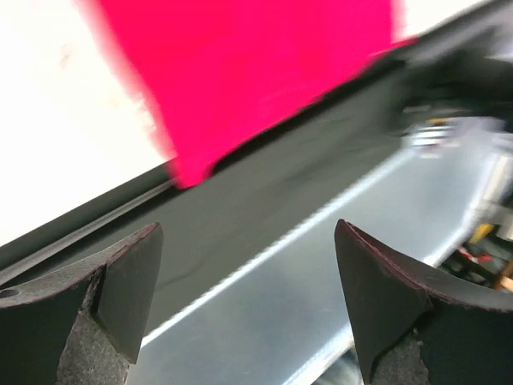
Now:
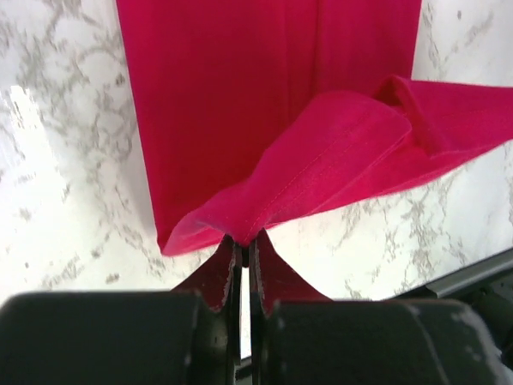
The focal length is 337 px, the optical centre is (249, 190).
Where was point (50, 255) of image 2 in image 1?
out of view
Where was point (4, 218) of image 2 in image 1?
out of view
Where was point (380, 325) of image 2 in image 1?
on the gripper
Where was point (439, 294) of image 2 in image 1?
[417, 58]
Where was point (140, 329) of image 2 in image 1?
on the gripper
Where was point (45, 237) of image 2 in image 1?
out of view
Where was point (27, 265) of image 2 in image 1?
out of view
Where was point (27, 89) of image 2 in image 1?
out of view
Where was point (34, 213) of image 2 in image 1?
out of view
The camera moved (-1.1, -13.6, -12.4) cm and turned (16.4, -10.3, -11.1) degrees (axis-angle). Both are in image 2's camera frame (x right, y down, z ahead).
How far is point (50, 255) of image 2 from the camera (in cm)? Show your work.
Same point in image 1: out of view, so can't triangulate
Depth ≈ 23.8 cm
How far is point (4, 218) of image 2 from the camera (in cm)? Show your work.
Same point in image 1: out of view, so can't triangulate
Depth ≈ 21.9 cm
